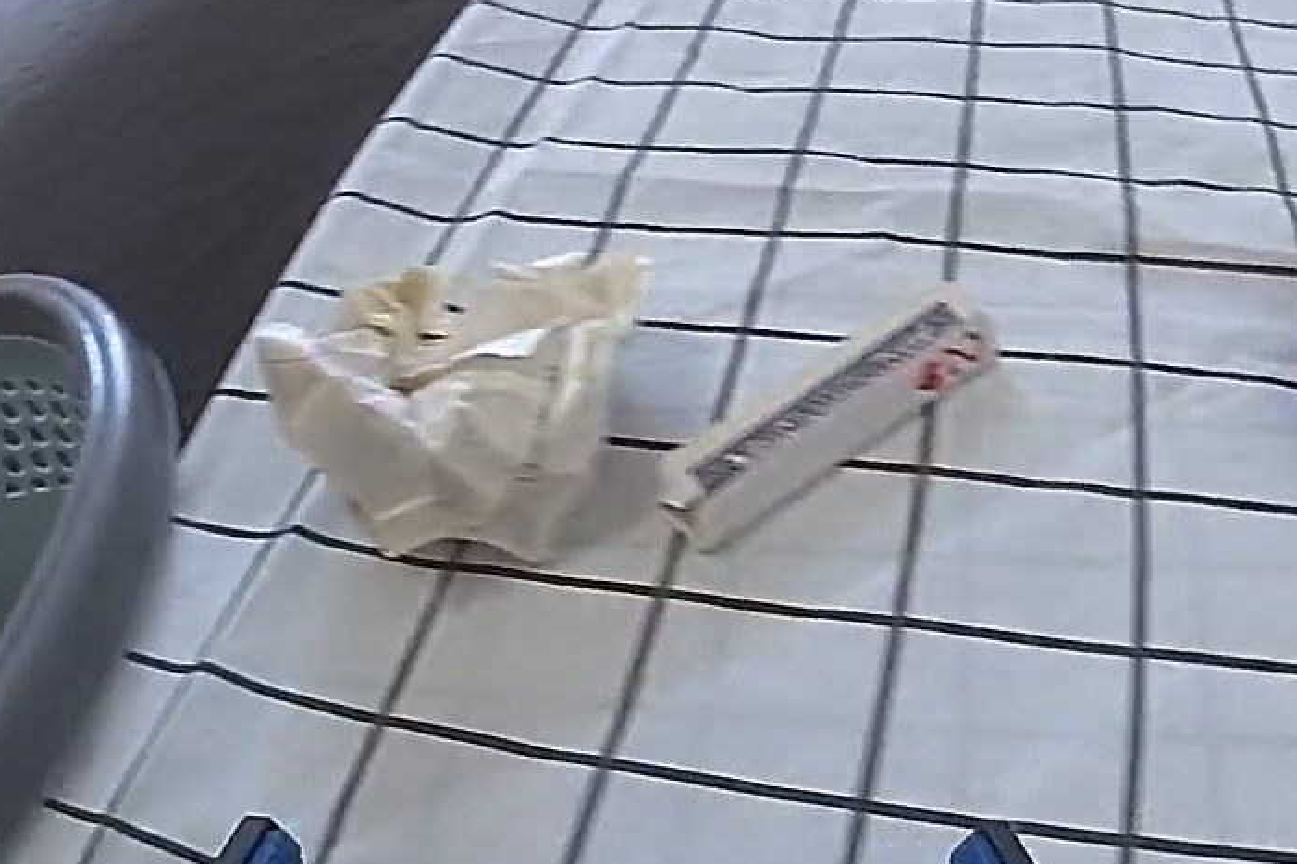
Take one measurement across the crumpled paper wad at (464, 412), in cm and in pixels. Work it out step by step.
Physical size ≈ 6.6 cm
Endpoints: (279, 426), (608, 402)
Size in the image = √((608 - 279)² + (426 - 402)²) = 330 px
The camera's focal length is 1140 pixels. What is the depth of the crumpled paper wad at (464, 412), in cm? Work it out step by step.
Depth = focal length × physical size / size in the image = 1140 × 6.6 / 330 = 22.8 cm
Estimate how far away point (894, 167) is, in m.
0.303
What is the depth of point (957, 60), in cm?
33.6
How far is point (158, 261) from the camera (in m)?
0.578
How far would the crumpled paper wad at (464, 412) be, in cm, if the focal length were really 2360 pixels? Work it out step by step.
Depth = focal length × physical size / size in the image = 2360 × 6.6 / 330 = 47.2 cm
